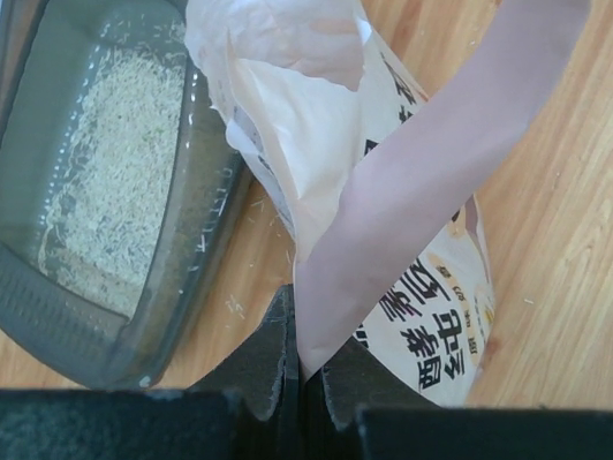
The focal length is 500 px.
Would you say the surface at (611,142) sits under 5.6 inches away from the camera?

Nope

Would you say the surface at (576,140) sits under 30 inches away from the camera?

Yep

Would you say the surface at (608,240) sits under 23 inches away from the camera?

Yep

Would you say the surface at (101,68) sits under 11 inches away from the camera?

Nope

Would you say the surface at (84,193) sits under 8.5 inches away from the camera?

Nope

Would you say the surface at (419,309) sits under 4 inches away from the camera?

Nope

